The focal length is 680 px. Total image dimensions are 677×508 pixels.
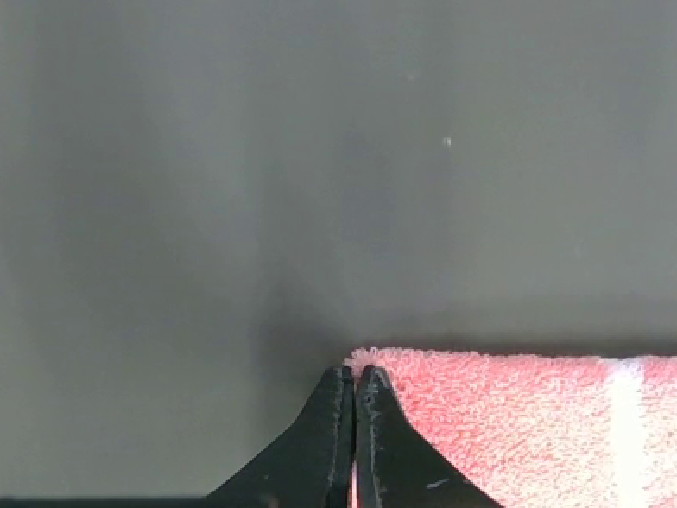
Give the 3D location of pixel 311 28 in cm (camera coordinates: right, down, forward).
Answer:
(-0.5, -4.3, 13.3)

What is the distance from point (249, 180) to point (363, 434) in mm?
58

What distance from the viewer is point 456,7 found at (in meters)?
0.139

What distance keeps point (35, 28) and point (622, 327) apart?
0.467 ft

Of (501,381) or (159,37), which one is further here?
(501,381)

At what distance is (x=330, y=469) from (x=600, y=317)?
98mm

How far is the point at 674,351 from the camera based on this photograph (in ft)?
0.562

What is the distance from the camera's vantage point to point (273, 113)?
0.439 feet

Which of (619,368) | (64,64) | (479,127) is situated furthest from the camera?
(619,368)

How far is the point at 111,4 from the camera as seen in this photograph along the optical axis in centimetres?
12.4

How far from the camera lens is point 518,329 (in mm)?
157

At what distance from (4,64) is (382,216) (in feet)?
0.249

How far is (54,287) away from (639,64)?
0.435 feet

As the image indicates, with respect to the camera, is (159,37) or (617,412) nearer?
(159,37)

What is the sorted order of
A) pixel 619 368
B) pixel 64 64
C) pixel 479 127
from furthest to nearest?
pixel 619 368 → pixel 479 127 → pixel 64 64

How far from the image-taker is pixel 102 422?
13.7 centimetres

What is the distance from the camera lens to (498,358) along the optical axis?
0.157 m

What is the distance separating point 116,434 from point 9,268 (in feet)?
0.130

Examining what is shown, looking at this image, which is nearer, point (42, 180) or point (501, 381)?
point (42, 180)

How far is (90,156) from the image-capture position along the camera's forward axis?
0.418 feet

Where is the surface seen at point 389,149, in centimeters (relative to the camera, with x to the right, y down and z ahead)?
(1.1, -2.1, 14.1)

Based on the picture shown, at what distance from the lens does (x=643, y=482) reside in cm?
17.9

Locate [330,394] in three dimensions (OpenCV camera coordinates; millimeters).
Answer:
(-1, 26, 124)
